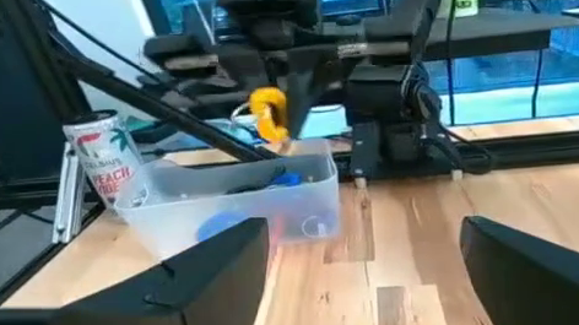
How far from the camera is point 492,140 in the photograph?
1.777 ft

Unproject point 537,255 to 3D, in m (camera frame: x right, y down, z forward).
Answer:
(0.048, 0.018, 0.073)

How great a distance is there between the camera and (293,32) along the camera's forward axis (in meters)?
0.32

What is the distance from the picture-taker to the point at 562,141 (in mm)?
504

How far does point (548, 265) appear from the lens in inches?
2.69

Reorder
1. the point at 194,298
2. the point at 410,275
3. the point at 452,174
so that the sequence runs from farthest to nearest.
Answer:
the point at 452,174
the point at 410,275
the point at 194,298

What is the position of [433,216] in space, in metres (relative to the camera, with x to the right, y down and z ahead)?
(0.156, 0.058, 0.423)

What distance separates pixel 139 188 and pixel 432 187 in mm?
353

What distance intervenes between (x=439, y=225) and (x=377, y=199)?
3.41 inches

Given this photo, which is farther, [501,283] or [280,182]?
[280,182]

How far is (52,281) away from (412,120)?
44.0 cm

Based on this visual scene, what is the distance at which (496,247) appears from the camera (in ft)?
0.26

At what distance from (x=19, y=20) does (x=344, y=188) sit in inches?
15.89

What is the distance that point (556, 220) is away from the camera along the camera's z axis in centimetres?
38.1

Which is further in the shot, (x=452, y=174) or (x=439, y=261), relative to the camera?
(x=452, y=174)

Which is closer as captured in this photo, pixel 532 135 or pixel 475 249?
pixel 475 249

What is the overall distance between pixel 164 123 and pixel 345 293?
312mm

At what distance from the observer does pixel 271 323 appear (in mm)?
331

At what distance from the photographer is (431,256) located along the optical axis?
367 mm

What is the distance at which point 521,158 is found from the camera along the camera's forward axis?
0.48 metres

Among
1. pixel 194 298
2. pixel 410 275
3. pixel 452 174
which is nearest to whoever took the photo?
pixel 194 298

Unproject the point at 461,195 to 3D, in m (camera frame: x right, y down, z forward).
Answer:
(0.198, 0.038, 0.448)

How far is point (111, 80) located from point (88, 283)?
0.772 feet
